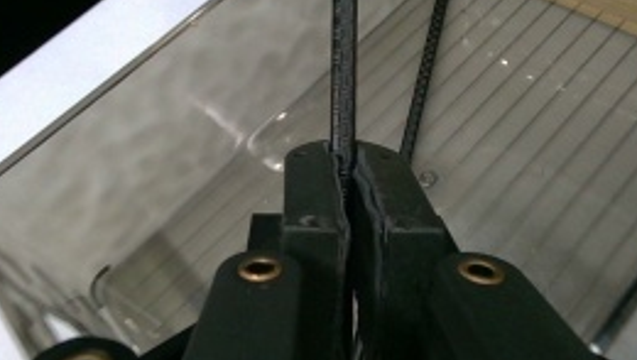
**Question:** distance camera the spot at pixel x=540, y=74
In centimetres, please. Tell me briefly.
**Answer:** It's roughly 23.2 centimetres from the lens.

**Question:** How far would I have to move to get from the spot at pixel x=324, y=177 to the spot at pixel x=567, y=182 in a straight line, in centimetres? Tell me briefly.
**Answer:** The distance is about 14.9 centimetres.

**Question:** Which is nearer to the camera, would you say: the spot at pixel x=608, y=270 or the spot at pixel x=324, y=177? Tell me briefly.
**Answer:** The closer one is the spot at pixel x=324, y=177.

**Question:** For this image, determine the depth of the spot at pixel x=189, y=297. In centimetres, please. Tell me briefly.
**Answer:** It's about 21.3 centimetres away.

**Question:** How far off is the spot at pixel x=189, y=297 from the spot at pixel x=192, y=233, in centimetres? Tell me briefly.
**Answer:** It's about 2.8 centimetres.

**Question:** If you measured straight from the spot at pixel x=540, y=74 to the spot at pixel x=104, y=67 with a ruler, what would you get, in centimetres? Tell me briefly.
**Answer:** approx 22.5 centimetres

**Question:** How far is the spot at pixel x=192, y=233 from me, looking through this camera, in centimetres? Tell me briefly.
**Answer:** About 22.7 centimetres from the camera.

